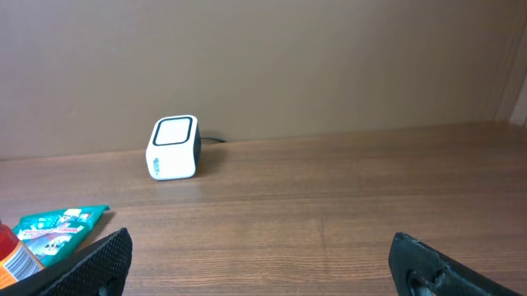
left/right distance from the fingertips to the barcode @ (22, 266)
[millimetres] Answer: 190mm to the left
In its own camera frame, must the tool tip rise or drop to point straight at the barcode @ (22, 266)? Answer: Down
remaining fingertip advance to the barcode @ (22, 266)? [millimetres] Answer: Roughly 79mm
